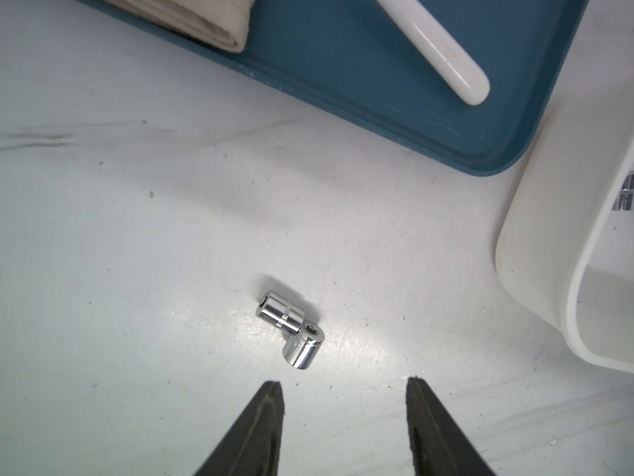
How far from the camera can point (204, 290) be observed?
15.6 cm

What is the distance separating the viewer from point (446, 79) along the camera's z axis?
0.140 m

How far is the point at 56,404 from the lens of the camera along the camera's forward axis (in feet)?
0.518

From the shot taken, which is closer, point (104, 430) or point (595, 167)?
point (595, 167)

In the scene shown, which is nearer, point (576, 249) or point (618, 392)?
point (576, 249)

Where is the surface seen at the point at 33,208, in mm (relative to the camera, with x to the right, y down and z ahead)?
(-130, -13, 132)

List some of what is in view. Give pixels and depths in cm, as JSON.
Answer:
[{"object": "sockets", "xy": [291, 331], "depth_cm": 15.7}, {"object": "folded cloth", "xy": [199, 25], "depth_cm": 11.1}, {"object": "dark-blue tray", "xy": [355, 73], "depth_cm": 13.9}]

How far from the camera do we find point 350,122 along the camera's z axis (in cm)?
13.4

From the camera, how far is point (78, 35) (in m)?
0.118

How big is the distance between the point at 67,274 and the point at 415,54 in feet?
0.686

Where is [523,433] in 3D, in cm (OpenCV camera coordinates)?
(20.2, 17.9, 24.8)

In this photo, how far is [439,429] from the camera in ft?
0.218

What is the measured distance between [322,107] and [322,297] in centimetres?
10.4

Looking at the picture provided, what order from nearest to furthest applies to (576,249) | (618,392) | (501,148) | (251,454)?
(251,454), (576,249), (501,148), (618,392)

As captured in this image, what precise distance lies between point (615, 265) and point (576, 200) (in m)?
0.150

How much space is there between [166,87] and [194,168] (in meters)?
0.035

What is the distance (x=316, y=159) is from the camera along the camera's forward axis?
0.148 meters

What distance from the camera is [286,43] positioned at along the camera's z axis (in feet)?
0.428
